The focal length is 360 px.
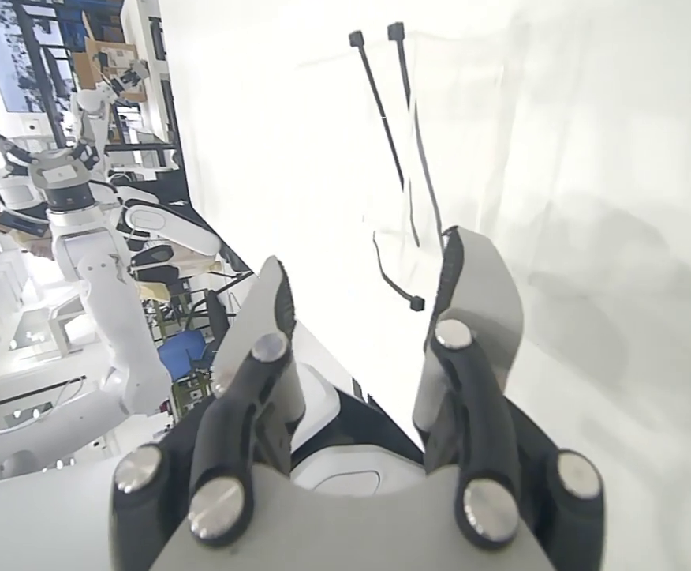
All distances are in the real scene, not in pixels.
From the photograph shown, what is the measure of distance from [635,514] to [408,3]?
0.735 feet

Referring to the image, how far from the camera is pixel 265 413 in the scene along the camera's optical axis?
80 millimetres

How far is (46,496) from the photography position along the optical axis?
19.11 inches

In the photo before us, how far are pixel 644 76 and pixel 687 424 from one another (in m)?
0.098

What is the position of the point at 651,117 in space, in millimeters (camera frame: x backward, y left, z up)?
(-82, -83, 46)

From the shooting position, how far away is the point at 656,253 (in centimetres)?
8.8

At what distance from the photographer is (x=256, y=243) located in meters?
0.483

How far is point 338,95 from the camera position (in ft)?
0.751

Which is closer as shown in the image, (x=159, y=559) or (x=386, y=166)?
(x=159, y=559)

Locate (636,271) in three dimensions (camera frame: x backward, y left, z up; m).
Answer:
(-0.094, -0.086, 0.004)

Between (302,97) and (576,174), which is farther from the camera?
(302,97)

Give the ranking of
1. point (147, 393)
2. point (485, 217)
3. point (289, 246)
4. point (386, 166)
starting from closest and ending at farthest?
point (485, 217)
point (386, 166)
point (289, 246)
point (147, 393)

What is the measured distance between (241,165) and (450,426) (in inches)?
17.83

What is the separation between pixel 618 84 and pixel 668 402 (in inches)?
3.68

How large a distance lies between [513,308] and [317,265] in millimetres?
242

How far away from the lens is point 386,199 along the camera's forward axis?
207 millimetres

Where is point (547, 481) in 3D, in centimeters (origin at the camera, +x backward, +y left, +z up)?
(-6.3, -3.7, -3.6)

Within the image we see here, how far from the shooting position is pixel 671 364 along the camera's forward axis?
0.092m

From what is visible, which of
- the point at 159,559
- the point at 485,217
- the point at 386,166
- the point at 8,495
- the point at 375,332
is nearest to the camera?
the point at 159,559

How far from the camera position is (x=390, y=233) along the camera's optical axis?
0.682ft

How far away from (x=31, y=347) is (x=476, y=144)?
577.0 centimetres

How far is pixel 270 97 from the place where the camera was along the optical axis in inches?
12.81

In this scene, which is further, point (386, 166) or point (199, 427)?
point (386, 166)
